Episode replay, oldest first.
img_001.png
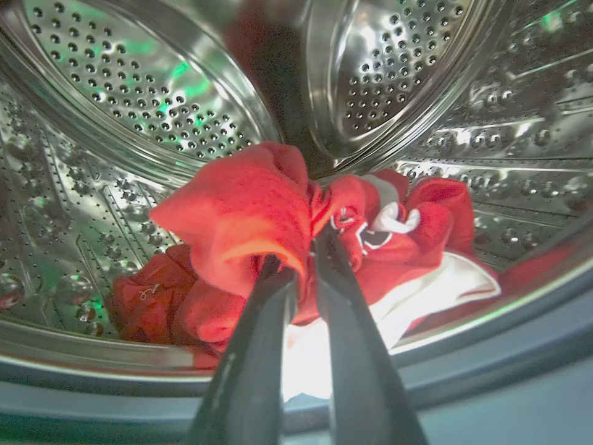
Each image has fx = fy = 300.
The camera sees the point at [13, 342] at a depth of 153 millimetres.
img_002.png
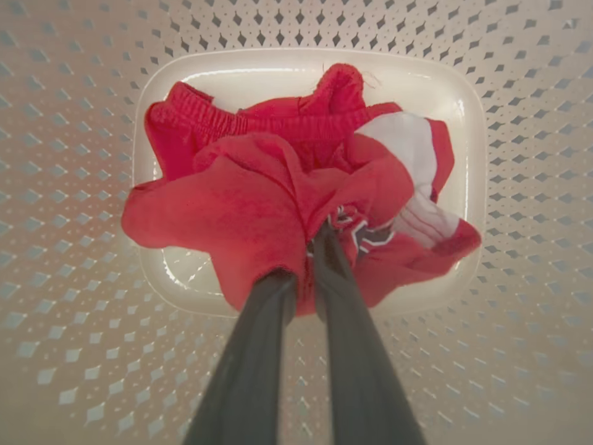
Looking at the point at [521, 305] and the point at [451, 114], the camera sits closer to the point at [521, 305].
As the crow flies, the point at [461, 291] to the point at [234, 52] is 242 millimetres.
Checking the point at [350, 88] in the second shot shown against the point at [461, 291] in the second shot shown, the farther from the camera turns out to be the point at [461, 291] in the second shot shown.
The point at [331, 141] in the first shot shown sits 382 millimetres from the camera.
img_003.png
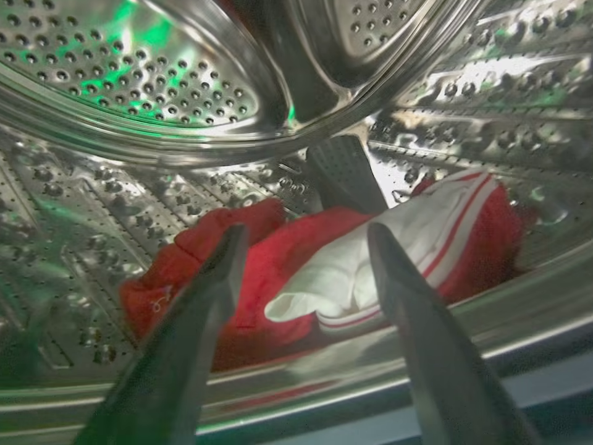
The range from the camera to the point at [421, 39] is 313 millimetres.
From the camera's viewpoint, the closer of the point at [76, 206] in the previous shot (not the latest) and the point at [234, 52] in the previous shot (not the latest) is the point at [76, 206] in the previous shot (not the latest).
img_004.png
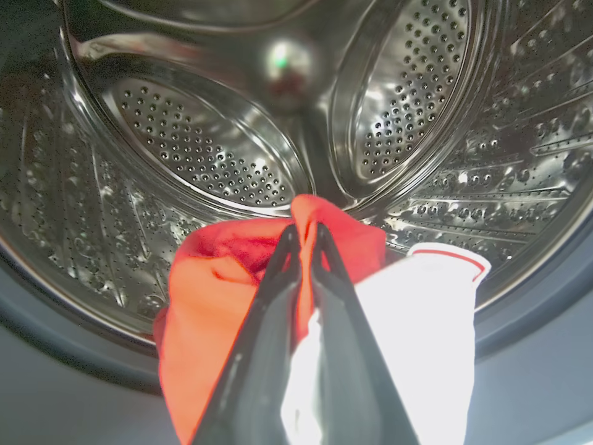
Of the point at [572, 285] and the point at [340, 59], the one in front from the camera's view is the point at [572, 285].
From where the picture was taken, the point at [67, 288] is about 181 millimetres away.
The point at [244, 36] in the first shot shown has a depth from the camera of 328 millimetres.
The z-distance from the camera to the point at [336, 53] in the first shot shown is 345 millimetres.
